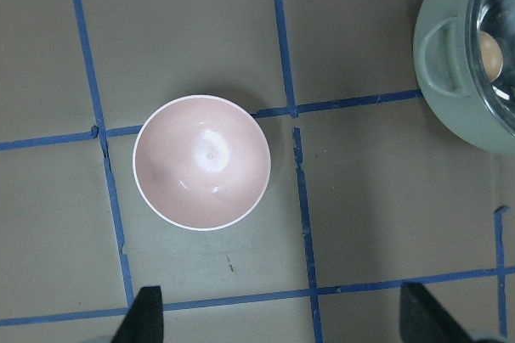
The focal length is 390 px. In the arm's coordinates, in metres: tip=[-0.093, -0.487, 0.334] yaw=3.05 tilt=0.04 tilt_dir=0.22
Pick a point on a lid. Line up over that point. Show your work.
Lid: pixel (492, 21)
Spot straight below the gripper: (268, 178)
Error right in the image: about 0.241 m
Error up in the image: about 0.167 m
Image right, in the arm's axes = (cos(yaw), sin(yaw)) = (cos(3.05), sin(3.05)) = (-0.996, 0.091)
Image up, in the arm's axes = (-sin(yaw), cos(yaw)) = (-0.091, -0.996)
Move = error right * image right + error up * image up = 0.241 * (-0.996, 0.091) + 0.167 * (-0.091, -0.996) = (-0.255, -0.144) m
Target = tip + move = (-0.093, -0.487) + (-0.255, -0.144) = (-0.348, -0.631) m
Length of the move = sqrt((-0.255)^2 + (-0.144)^2) = 0.293 m
Lined up before the move (within 0.02 m)? 0.293 >= 0.02, so no
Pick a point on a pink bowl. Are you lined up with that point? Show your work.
Pink bowl: pixel (200, 156)
Spot straight below the gripper: (268, 178)
Error right in the image: about -0.083 m
Error up in the image: about 0.016 m
Image right, in the arm's axes = (cos(yaw), sin(yaw)) = (cos(3.05), sin(3.05)) = (-0.996, 0.091)
Image up, in the arm's axes = (-sin(yaw), cos(yaw)) = (-0.091, -0.996)
Move = error right * image right + error up * image up = -0.083 * (-0.996, 0.091) + 0.016 * (-0.091, -0.996) = (0.081, -0.023) m
Target = tip + move = (-0.093, -0.487) + (0.081, -0.023) = (-0.012, -0.510) m
Length of the move = sqrt(0.081^2 + (-0.023)^2) = 0.084 m
Lined up (within 0.02 m)? 0.084 >= 0.02, so no
